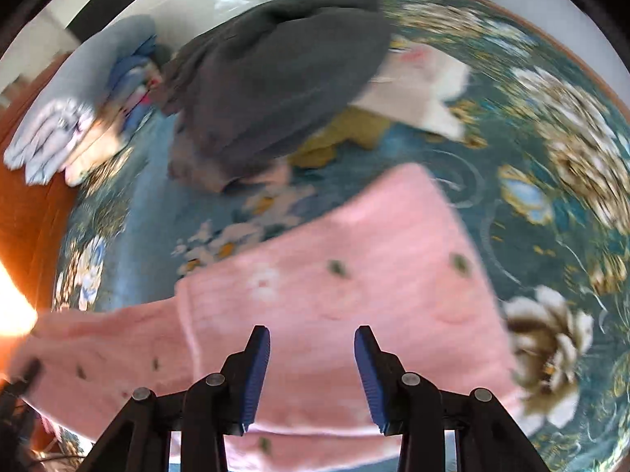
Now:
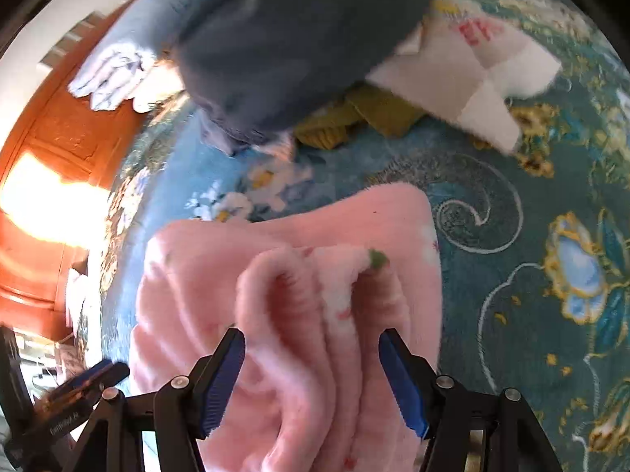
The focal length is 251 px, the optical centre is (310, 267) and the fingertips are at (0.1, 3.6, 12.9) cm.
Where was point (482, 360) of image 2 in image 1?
[500, 267]
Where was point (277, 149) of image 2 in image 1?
[273, 176]
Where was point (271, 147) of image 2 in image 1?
[266, 176]
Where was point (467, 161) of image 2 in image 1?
[430, 153]
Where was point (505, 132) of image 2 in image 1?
[451, 125]
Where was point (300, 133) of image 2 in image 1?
[293, 158]
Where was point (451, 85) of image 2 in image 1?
[410, 99]
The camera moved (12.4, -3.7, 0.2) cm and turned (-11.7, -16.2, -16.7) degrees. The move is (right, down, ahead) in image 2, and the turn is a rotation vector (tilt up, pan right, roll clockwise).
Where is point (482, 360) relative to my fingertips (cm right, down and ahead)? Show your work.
Match in image 1: (500, 267)
Lens distortion: too large to triangulate
Depth: about 14.9 cm
Right of the camera: about 13.2 cm
Down from the camera: about 7.2 cm
From the fingertips = (right, down, depth) - fingertips = (13.2, 7.2, 14.9) - (0.1, 3.6, 12.9) = (13.1, 3.6, 2.0) cm
If I closed now, would that point be between the fingertips? no
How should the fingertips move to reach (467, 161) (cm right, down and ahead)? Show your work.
Match in image 1: (430, 153)
Lens distortion: too large to triangulate
Depth: about 19.1 cm
Right of the camera: about 15.2 cm
Down from the camera: about -10.2 cm
From the fingertips = (right, down, depth) - fingertips = (15.2, -10.2, 19.1) - (0.1, 3.6, 12.9) = (15.1, -13.8, 6.2) cm
If I closed now, would that point be between the fingertips? no
